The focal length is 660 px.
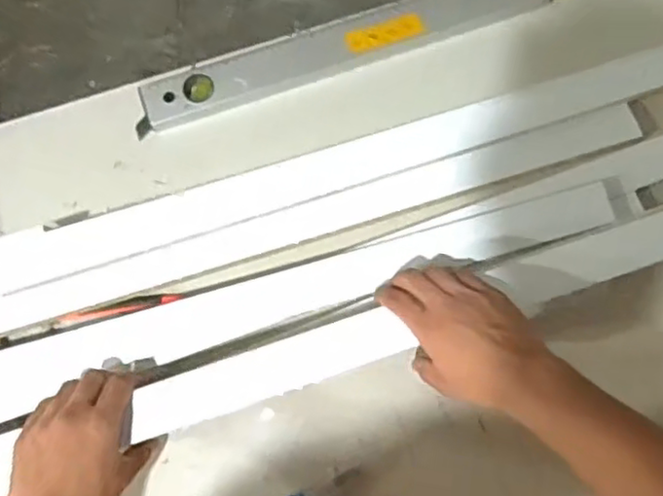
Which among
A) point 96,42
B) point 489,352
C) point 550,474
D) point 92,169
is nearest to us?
point 489,352

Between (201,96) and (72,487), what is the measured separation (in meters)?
0.405

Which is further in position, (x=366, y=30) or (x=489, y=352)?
(x=366, y=30)

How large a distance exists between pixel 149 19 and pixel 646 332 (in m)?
1.436

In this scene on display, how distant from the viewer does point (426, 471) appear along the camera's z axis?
0.654 m

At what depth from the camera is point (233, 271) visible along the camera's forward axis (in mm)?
677

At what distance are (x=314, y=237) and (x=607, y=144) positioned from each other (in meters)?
0.319

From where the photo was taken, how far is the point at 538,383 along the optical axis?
49.6cm

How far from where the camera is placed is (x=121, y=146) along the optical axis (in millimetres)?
719

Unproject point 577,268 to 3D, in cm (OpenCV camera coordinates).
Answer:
(23.5, 2.0, 61.9)

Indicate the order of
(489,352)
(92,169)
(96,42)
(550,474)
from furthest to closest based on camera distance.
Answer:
(96,42), (92,169), (550,474), (489,352)

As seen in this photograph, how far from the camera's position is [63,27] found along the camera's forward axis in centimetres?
169.0

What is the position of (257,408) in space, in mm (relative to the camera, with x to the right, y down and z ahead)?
(-72, 158, 658)

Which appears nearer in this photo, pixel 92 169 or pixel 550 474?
pixel 550 474

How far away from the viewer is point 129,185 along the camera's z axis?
2.365 ft

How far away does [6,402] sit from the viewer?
65.6cm

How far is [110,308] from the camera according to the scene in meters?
0.674

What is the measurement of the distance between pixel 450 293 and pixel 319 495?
0.239 m

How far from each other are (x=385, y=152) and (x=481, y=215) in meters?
0.116

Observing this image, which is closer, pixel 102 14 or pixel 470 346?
pixel 470 346

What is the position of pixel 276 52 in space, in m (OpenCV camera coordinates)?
(-0.059, -0.215, 0.727)

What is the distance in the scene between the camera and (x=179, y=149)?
2.365 feet

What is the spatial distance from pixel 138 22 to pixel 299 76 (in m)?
1.124
